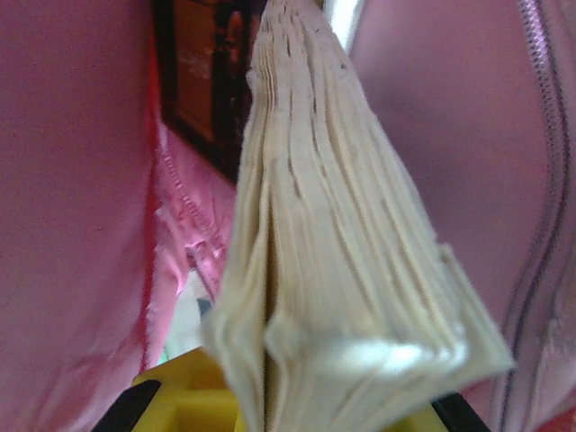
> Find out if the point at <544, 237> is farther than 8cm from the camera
yes
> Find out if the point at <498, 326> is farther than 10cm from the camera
yes
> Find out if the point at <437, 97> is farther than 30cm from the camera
no
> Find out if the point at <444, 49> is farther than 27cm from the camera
no
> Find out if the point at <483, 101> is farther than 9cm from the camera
yes
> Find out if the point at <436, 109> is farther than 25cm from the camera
no
